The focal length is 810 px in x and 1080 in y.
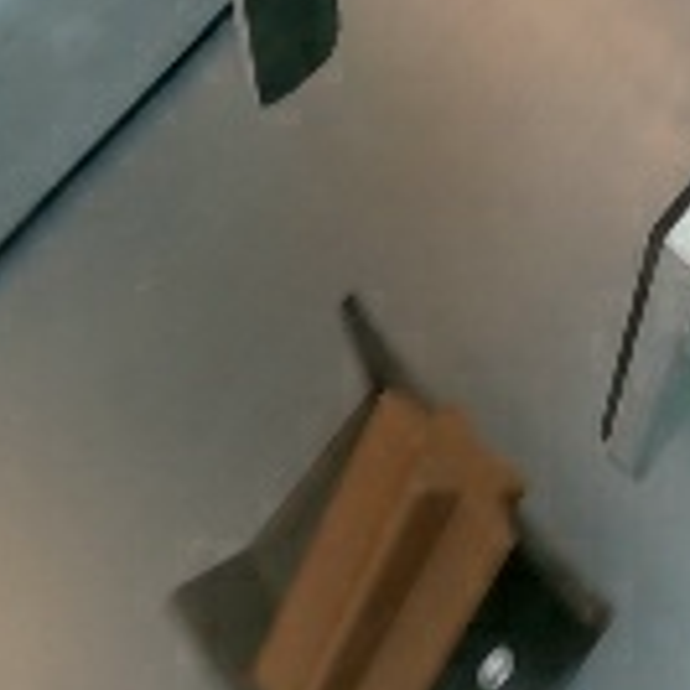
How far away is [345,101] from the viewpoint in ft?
1.301

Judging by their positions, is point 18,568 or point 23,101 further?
point 23,101

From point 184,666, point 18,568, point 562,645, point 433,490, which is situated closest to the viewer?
point 433,490

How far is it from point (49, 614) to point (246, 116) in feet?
0.636

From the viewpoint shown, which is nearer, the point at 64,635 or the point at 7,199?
the point at 64,635

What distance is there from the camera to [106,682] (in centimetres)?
33.8

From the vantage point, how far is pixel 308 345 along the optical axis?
0.364m

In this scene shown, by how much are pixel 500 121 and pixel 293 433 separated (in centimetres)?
14.6

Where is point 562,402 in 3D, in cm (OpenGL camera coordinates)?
(9.2, -1.8, -33.5)

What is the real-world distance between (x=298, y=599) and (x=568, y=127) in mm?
208

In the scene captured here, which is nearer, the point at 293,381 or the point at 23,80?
the point at 293,381

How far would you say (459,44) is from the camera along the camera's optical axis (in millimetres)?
395

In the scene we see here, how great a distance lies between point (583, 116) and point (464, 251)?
0.247 feet

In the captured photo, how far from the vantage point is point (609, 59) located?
0.377 metres

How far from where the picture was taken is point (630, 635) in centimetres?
30.4

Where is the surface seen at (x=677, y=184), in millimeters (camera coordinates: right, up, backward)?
(149, 54, -352)

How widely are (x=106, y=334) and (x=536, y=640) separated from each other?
218 mm

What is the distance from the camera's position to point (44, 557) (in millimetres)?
358

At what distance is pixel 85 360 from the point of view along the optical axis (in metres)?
0.381

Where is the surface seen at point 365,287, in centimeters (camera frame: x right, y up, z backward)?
(1.0, 1.9, -36.7)

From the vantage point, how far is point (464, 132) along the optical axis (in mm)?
380

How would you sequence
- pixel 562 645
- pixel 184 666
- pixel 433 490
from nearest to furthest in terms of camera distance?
pixel 433 490, pixel 562 645, pixel 184 666

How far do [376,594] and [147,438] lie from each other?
15.8 cm
